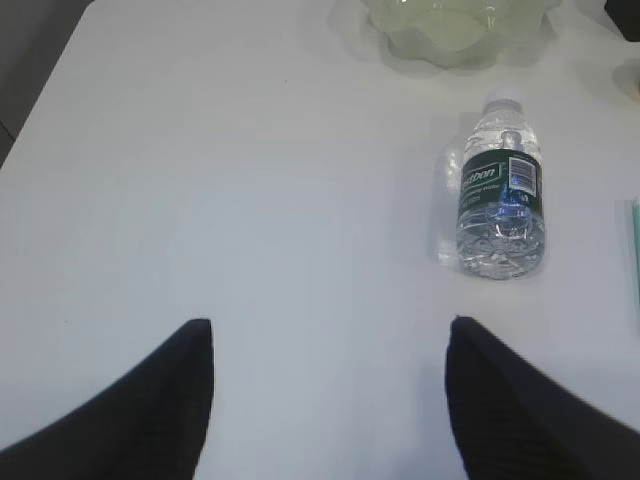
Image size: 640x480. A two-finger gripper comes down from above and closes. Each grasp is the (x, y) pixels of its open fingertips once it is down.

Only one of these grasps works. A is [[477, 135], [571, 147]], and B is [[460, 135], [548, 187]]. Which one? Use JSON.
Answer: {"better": "B", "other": "finger_hits_object"}

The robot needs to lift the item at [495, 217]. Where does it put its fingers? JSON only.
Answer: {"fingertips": [[450, 147], [546, 156]]}

